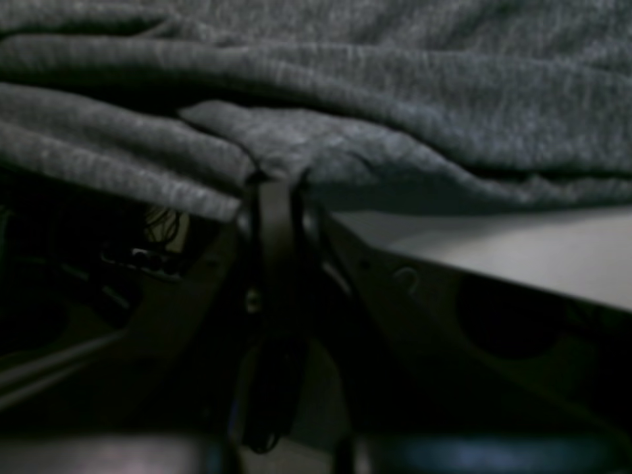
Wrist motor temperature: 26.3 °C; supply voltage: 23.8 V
Prompt: Are the camera and the t-shirt at 395,99 separated by more than 6.9 centimetres? Answer yes or no.
Response: yes

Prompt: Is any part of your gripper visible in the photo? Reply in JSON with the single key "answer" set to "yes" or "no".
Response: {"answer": "yes"}

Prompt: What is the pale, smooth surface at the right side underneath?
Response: The grey cloth

Prompt: Work out how far pixel 607,68 is from the camera's viewpoint. In cm, please. Reply in plain English.
Response: Depth: 14.2 centimetres.

Prompt: In the actual world, the t-shirt at 395,99 is how far from pixel 449,454 in cm? Reply in plain English.
Response: Just about 12.3 centimetres.

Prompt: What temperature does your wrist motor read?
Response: 26.3 °C

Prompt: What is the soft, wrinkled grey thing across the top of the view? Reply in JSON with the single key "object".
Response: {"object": "fabric"}

